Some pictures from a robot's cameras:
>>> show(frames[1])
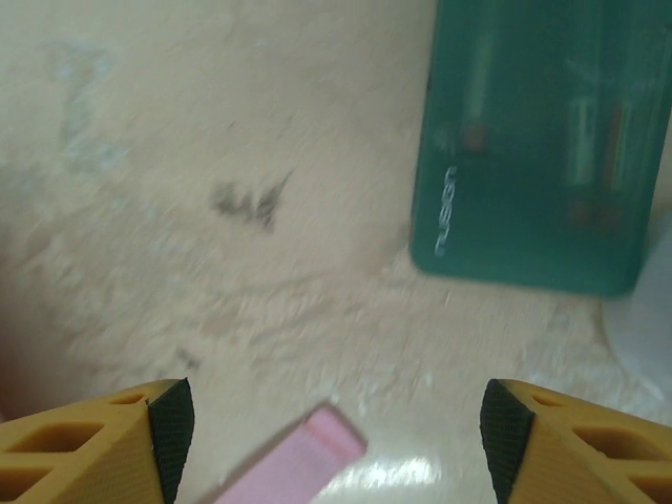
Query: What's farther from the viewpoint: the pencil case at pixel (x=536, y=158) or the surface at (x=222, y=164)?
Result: the surface at (x=222, y=164)
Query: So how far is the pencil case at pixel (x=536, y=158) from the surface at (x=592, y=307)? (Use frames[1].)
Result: 6.5 centimetres
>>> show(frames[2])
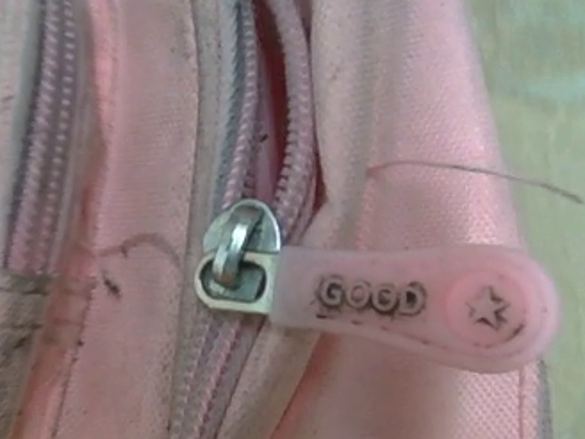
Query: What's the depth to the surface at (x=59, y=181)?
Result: 11.4 centimetres
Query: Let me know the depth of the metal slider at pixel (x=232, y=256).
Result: 9.6 centimetres
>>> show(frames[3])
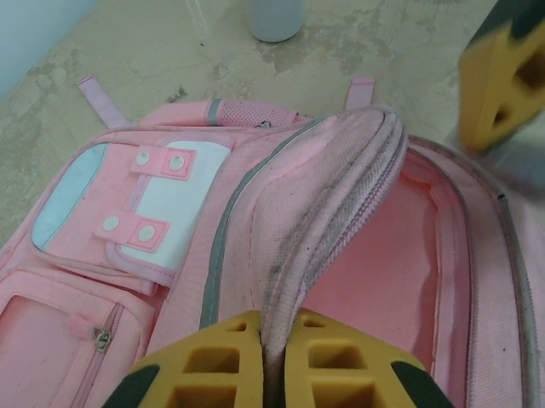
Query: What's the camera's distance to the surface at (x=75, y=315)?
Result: 21.9 centimetres
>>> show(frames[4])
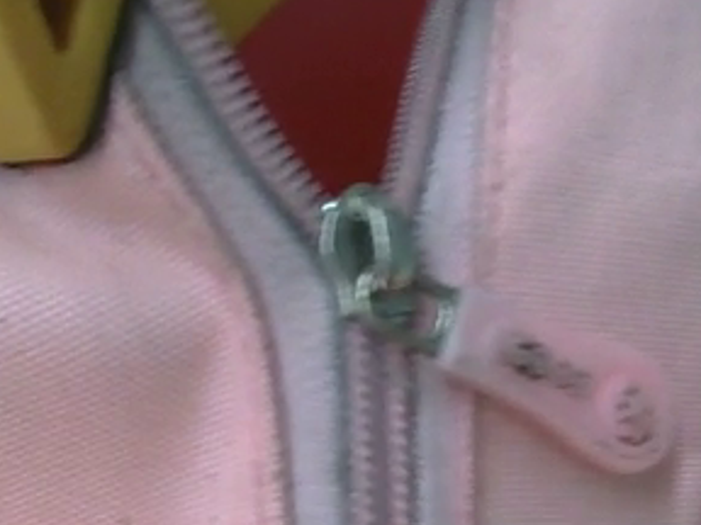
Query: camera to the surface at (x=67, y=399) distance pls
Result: 9.2 centimetres
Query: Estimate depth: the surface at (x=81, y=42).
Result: 8.1 centimetres
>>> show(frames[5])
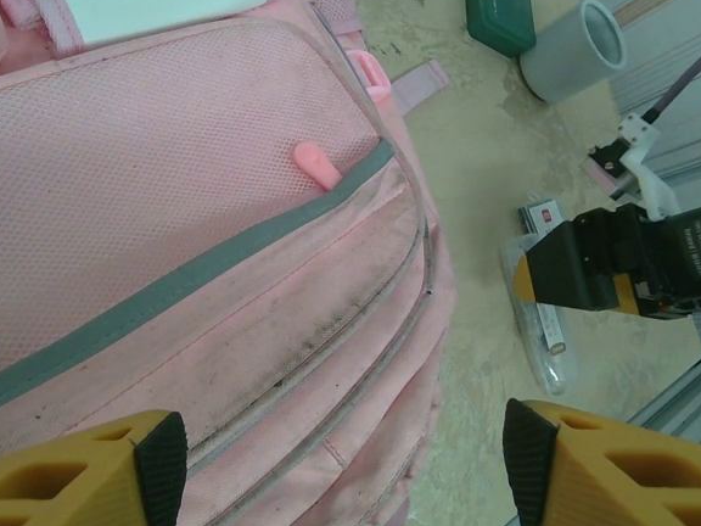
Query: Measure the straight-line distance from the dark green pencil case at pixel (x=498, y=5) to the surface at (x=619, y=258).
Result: 29.6 centimetres
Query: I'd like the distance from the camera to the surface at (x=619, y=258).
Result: 29.0 centimetres
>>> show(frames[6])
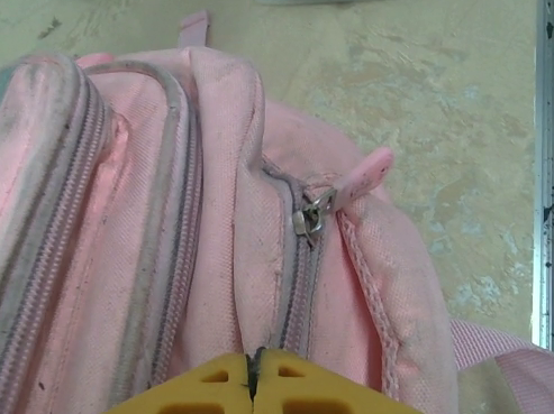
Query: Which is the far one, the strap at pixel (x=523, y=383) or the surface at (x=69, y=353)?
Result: the strap at pixel (x=523, y=383)
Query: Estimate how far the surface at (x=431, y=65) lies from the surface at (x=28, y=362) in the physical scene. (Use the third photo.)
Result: 47.9 centimetres
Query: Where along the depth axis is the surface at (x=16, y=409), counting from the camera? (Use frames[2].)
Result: 11.1 centimetres
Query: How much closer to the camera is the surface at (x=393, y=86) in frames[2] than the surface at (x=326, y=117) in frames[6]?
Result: 17.4 centimetres
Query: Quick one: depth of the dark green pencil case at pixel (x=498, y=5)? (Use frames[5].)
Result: 45.5 centimetres
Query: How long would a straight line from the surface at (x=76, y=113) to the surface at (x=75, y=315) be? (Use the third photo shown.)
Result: 33.0 centimetres
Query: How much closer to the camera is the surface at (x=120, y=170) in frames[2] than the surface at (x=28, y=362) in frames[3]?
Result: 10.0 centimetres
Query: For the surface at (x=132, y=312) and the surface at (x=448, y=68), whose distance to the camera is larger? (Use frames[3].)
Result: the surface at (x=448, y=68)
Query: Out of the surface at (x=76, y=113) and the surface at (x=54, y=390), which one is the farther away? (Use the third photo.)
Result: the surface at (x=76, y=113)
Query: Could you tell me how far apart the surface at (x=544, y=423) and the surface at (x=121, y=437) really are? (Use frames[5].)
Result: 7.0 centimetres
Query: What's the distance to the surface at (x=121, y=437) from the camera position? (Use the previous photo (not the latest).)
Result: 7.8 centimetres
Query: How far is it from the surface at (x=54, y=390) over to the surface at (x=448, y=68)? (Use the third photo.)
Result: 47.9 centimetres
